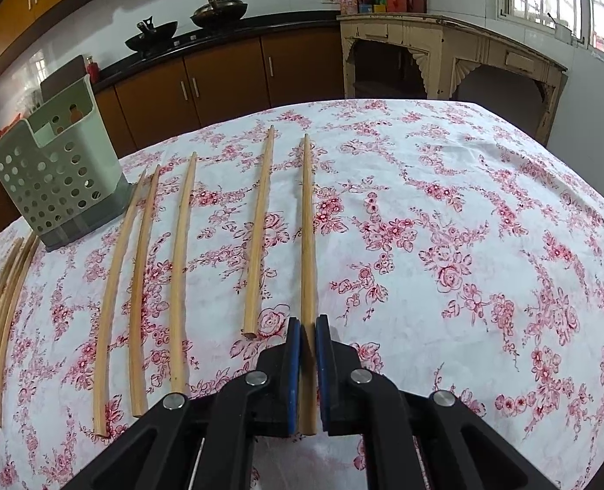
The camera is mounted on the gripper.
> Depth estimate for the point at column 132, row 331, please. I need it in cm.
13.0 cm
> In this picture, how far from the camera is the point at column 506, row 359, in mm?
102 mm
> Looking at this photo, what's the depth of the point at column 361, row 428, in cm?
6.4 cm
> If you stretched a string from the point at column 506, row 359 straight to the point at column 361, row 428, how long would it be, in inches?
3.9 in
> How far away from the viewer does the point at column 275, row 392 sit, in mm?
75 mm
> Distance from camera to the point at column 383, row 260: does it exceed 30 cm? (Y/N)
N
